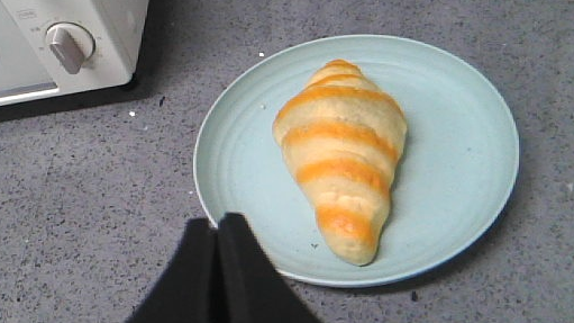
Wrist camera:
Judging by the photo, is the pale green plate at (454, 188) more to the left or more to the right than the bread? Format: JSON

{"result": "right"}

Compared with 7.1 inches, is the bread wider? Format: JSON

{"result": false}

